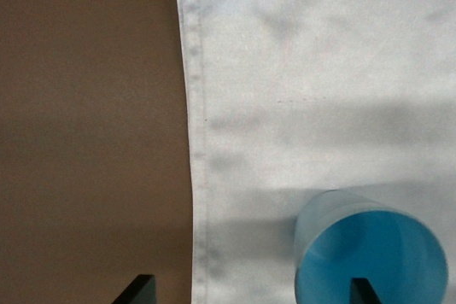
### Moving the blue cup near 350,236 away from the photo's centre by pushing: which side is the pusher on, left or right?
left

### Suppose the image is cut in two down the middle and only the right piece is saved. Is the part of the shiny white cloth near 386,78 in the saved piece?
yes

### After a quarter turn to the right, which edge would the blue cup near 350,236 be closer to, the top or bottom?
bottom

